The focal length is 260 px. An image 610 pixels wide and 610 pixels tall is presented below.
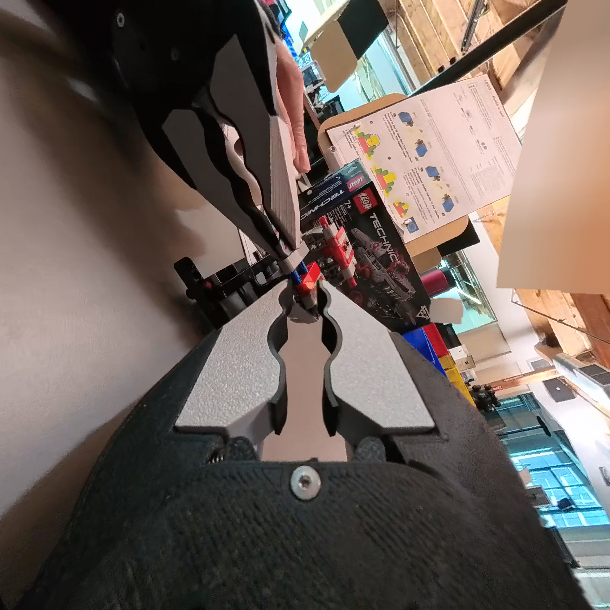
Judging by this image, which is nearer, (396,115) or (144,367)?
(144,367)

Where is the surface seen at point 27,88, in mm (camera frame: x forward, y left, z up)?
(131, 143, 111)

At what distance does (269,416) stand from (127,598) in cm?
3.9

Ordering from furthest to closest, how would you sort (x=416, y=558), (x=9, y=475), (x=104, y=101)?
(x=104, y=101) > (x=9, y=475) > (x=416, y=558)

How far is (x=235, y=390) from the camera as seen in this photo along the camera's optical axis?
7.2cm

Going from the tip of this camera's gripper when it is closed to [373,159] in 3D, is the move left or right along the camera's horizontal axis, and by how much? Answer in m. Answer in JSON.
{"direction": "right", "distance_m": 0.145}

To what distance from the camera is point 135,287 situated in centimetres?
13.6

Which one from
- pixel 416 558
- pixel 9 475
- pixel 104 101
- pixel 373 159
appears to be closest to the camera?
pixel 416 558

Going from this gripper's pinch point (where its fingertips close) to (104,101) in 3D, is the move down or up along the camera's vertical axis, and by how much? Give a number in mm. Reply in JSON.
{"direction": "up", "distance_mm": 124}

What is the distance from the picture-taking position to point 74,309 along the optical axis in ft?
0.354

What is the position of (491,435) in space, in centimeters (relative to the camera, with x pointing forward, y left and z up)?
(6.2, -4.5, -3.2)

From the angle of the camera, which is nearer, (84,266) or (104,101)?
(84,266)

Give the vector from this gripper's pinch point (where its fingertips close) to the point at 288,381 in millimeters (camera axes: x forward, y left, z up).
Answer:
(69, 14, -81)

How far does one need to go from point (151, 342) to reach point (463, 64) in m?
1.131

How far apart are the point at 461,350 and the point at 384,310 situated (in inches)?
85.14

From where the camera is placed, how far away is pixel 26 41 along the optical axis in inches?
5.65

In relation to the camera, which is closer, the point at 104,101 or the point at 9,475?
the point at 9,475

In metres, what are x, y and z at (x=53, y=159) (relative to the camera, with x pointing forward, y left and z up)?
(0.128, 0.126, 0.073)

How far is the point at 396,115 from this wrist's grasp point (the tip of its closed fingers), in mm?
598

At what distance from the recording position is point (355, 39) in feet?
5.311

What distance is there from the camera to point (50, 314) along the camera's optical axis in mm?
100

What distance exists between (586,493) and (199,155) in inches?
323.27

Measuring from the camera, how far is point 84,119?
154 mm

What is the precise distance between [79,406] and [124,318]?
4.2 centimetres

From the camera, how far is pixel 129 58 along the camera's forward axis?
14.3 centimetres

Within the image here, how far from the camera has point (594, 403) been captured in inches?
192.13

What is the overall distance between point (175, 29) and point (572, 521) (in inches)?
322.05
